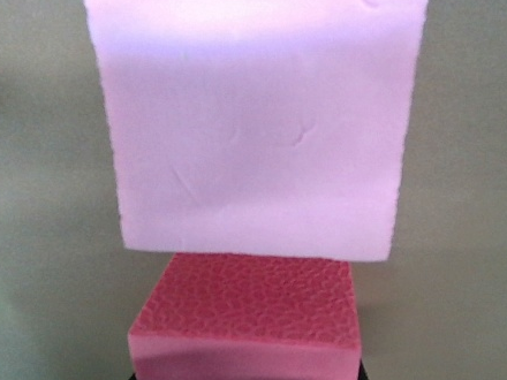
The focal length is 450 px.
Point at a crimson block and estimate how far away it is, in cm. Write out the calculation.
Location: (247, 356)
Edges: (134, 368), (358, 368)
Size in the image = 358 − 134 = 224 px
Real size ≈ 6.0 cm
Distance from the camera = focal length × real size / size in the image = 450 × 6.0 / 224 = 12.1 cm
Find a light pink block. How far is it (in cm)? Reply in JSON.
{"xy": [256, 121], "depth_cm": 8.9}
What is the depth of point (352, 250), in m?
0.101
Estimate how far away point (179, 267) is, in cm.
14.5
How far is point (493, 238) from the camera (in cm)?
16.7
